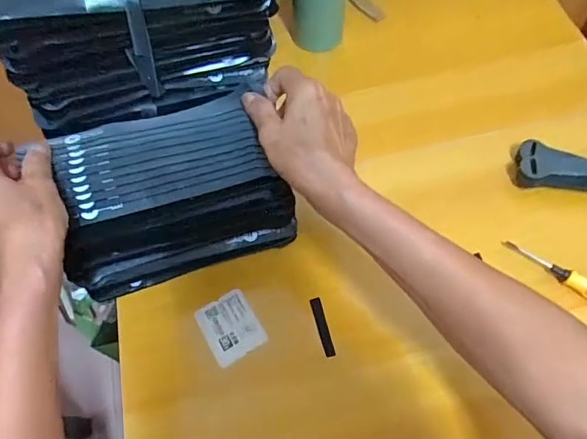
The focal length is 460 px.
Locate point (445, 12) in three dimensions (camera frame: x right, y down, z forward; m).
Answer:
(0.210, -0.285, 0.629)

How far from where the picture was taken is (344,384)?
1.631 ft

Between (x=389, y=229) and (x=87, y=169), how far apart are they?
0.760 feet

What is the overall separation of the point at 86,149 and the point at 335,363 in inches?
13.04

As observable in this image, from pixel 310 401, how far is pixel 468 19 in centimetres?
53.6

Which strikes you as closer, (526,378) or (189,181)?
(526,378)

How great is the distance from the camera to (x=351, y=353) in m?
0.501

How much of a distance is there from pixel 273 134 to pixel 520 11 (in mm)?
470

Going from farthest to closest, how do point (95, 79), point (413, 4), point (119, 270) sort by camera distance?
point (413, 4) > point (119, 270) > point (95, 79)

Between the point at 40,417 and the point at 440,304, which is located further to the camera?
the point at 440,304

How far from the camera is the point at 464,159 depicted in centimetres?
49.2

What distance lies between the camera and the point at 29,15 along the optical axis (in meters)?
0.306

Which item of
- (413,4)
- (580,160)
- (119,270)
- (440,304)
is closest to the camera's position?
(440,304)

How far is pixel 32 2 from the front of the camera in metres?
0.307

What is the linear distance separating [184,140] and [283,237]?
12.9cm

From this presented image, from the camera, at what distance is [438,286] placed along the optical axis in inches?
11.17

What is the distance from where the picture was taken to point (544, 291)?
1.455 ft

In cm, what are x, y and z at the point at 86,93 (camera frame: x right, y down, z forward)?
(-17.0, -10.4, 37.6)

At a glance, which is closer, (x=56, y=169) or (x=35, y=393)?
(x=35, y=393)

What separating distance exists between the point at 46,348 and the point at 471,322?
0.252 m

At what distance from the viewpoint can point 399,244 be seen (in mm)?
291

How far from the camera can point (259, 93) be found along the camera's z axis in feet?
1.227

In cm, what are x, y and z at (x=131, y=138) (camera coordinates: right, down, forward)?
(-13.0, -6.5, 36.7)
